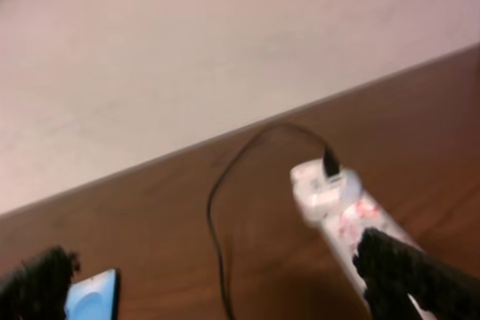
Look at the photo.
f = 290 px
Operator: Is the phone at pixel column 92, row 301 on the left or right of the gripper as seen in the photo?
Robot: left
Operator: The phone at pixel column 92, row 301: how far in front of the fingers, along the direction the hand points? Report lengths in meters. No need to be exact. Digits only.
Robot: 0.19
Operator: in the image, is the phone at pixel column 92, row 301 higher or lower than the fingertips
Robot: lower
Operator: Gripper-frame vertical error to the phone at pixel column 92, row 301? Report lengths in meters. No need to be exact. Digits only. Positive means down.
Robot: +0.25
